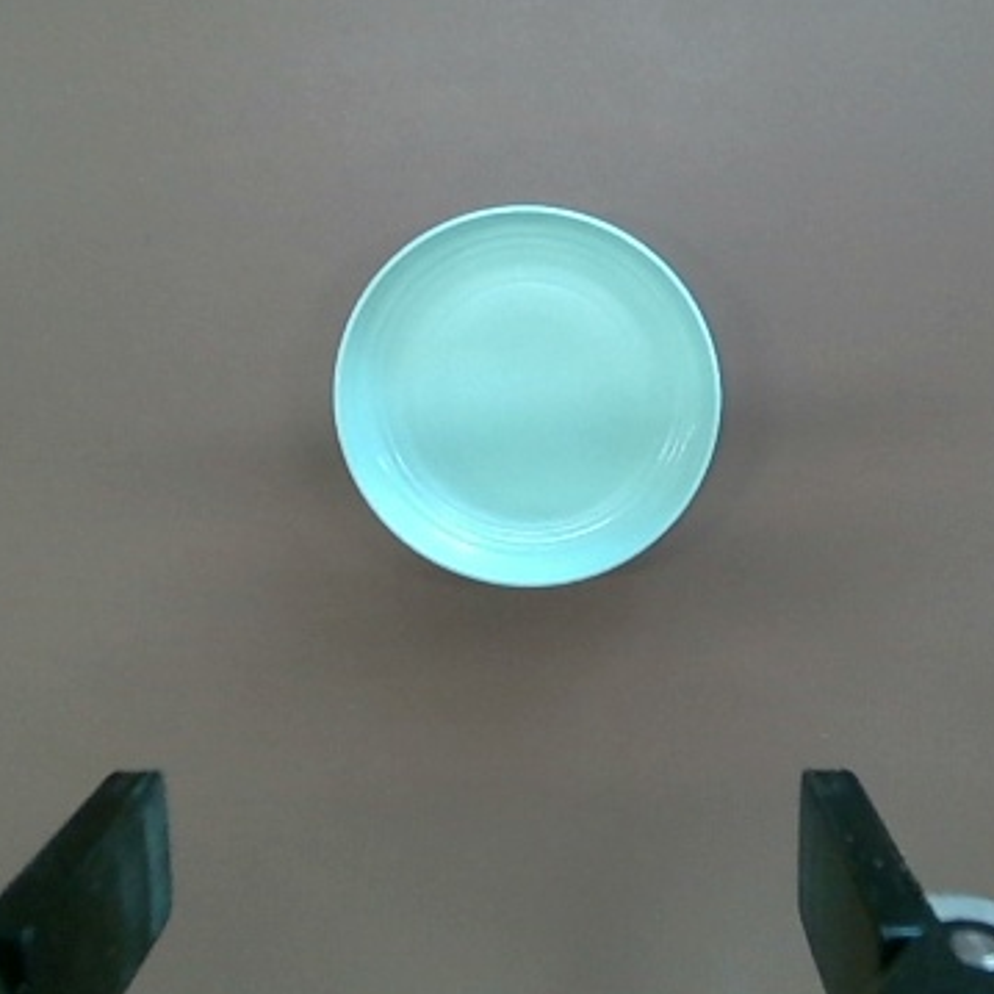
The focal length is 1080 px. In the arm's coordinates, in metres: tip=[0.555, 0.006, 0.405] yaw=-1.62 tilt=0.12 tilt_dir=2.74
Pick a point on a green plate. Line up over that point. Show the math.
Green plate: at (527, 397)
Going straight down, the gripper lands at: (567, 350)
Gap right in the image ≈ -0.022 m
Gap up in the image ≈ -0.025 m
Image right, in the arm's axes = (cos(yaw), sin(yaw)) = (cos(-1.62), sin(-1.62)) = (-0.049, -0.999)
Image up, in the arm's axes = (-sin(yaw), cos(yaw)) = (0.999, -0.049)
Move = gap right × image right + gap up × image up = -0.022 × (-0.049, -0.999) + (-0.025) × (0.999, -0.049) = (-0.024, 0.023) m
New position = tip + move = (0.555, 0.006) + (-0.024, 0.023) = (0.531, 0.029) m
Length of the move = √((-0.024)² + 0.023²) = 0.033 m
Lined up before the move (within 0.02 m)? 0.033 ≥ 0.02, so no
